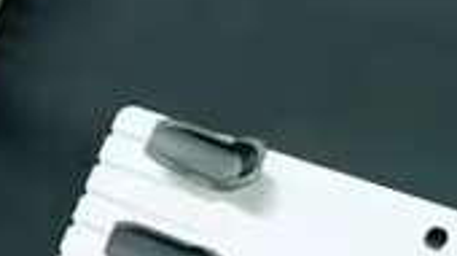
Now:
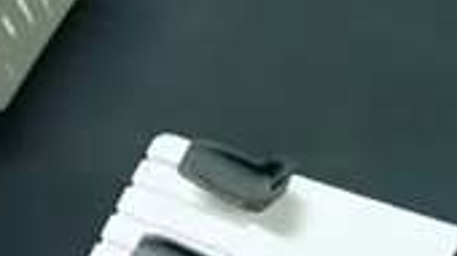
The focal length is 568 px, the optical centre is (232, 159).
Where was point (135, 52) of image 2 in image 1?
[92, 13]
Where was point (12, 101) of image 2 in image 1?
out of view
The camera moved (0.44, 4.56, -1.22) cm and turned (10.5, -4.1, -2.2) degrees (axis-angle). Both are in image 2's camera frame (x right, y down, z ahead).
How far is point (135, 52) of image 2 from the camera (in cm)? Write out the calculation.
Same point in image 1: (92, 13)
Lens distortion: too large to triangulate
Depth ≈ 41.5 cm
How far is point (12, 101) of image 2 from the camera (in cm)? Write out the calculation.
Same point in image 1: out of view, so can't triangulate
Depth ≈ 41.7 cm
